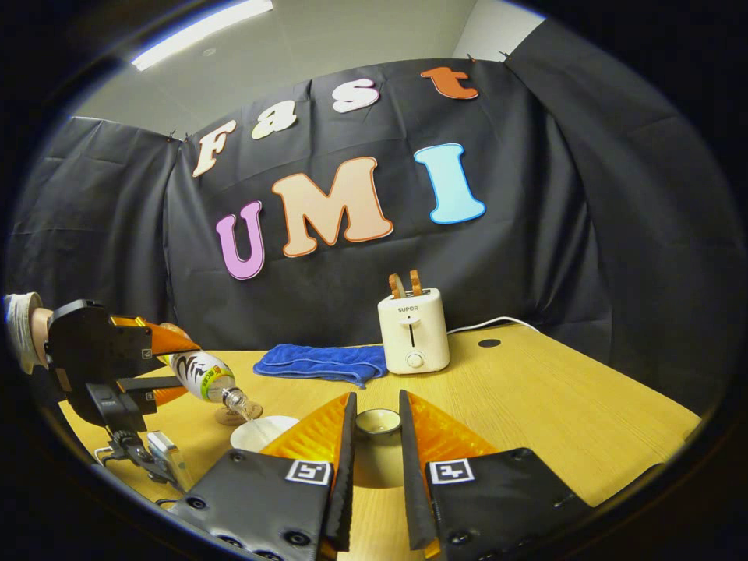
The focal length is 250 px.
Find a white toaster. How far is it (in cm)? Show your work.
Position in the image: (413, 330)
Endpoints: (382, 336), (445, 327)
Apparent span = sqrt((445 - 382)^2 + (336 - 327)^2) = 64 px
Actual span: about 12.4 cm
Distance from the camera = focal length * actual span / apparent span = 250 * 12.4 / 64 = 48.4 cm
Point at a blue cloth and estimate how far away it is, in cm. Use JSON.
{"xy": [319, 362], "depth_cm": 53.0}
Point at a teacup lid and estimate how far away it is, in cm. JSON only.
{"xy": [378, 422], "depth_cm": 11.4}
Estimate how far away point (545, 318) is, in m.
0.632
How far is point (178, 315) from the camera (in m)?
0.915
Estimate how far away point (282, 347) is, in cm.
62.9
